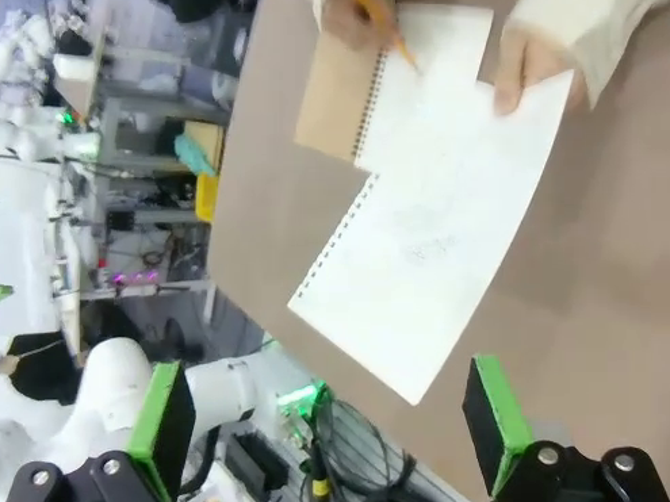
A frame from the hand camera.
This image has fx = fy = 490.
Q: how far the spot at (x=397, y=294) from the spot at (x=640, y=257)
(in cm) A rough figure will do. Leave out the unit.
A: 22
Q: Determine the distance from the spot at (x=621, y=22) to the spot at (x=114, y=397). (in cm) A rough figure will do. Leave out the unit.
A: 80
Q: Say the depth of the spot at (x=621, y=22). (in cm) A rough figure will do. Leave out the unit.
A: 29
